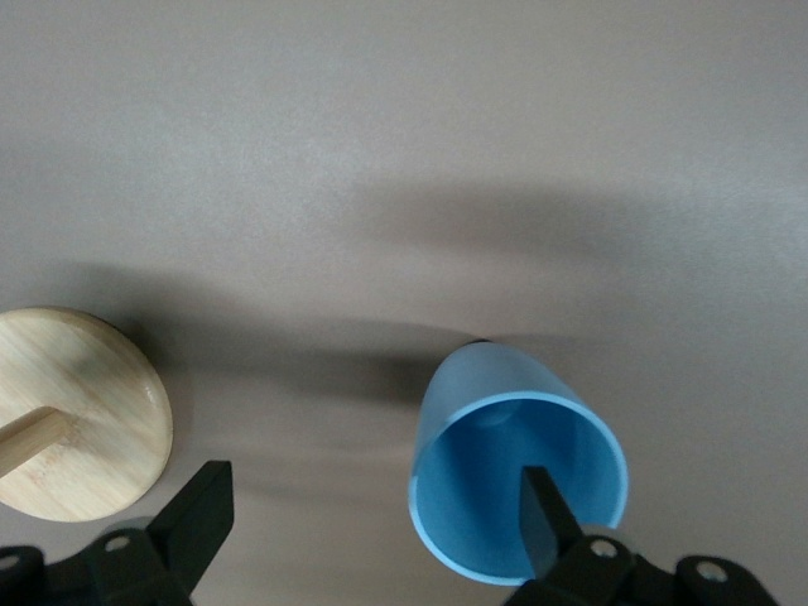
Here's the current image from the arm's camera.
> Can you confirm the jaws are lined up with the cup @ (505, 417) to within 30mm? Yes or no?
no
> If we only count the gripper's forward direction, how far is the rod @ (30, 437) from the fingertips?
8.8cm
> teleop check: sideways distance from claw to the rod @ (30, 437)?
left 18.7cm
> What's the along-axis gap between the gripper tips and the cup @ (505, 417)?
11.4cm
